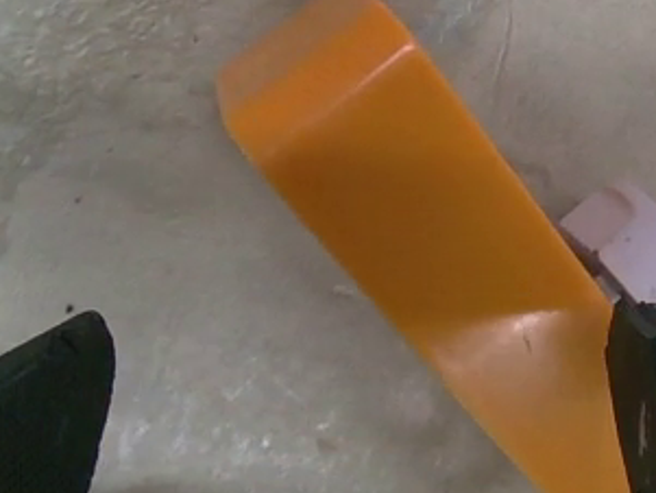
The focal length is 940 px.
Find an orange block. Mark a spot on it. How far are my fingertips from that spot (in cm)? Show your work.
Where the fingertips would meet: pixel (373, 319), depth ≈ 14.8 cm
Orange block: pixel (349, 118), depth ≈ 14.1 cm
Forward = object depth - fingertip depth = 14.1 - 14.8 = -0.7 cm
Right of the fingertips ≈ -0.3 cm
Down from the fingertips ≈ -3.1 cm
Straight-line distance = sqrt(forward^2 + right^2 + down^2) = sqrt((-0.7)^2 + (-0.3)^2 + (-3.1)^2) = 3.2 cm
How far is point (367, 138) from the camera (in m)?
0.142
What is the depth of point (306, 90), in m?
0.141
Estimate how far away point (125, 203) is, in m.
0.179
